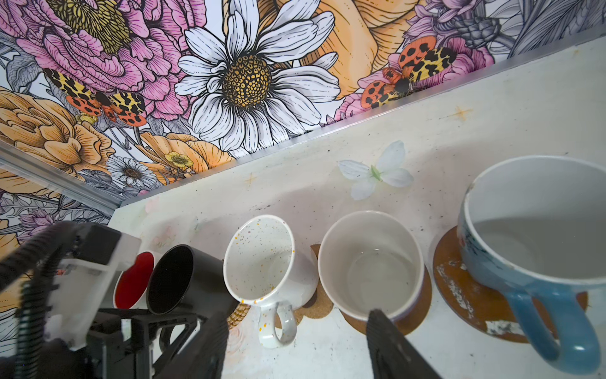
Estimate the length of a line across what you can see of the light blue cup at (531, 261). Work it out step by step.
Actual size ≈ 12.2 cm
Edges: (531, 156), (531, 343)
Size in the image = 343 - 156 = 187 px
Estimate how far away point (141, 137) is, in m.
0.494
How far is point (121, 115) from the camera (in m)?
0.446
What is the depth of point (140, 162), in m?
0.566
